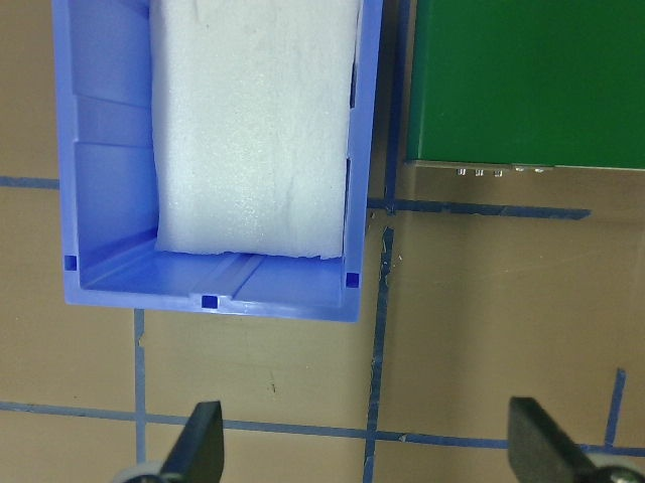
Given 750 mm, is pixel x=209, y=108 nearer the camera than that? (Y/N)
Y.
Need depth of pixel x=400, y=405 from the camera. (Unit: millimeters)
~472 mm.
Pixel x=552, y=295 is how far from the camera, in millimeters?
~445 mm.
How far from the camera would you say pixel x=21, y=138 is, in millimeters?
~439 mm.
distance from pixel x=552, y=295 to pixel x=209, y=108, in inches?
~14.1 in.
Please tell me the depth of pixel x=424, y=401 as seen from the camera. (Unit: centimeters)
~47.0 cm.
